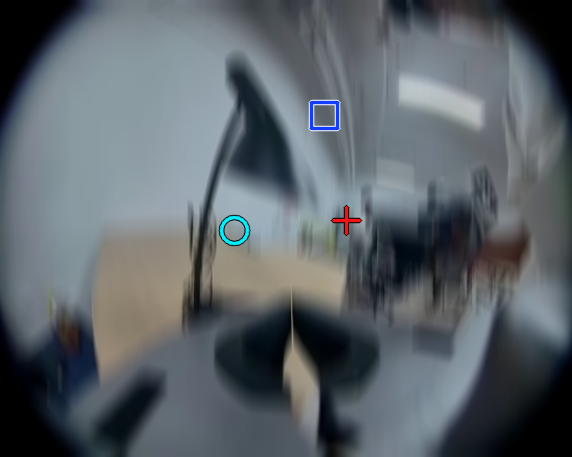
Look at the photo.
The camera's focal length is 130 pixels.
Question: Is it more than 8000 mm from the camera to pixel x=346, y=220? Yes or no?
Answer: no

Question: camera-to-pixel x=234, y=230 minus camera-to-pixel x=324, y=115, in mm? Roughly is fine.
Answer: about -1323 mm

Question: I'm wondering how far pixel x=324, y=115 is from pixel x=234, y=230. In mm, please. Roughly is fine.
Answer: about 2863 mm

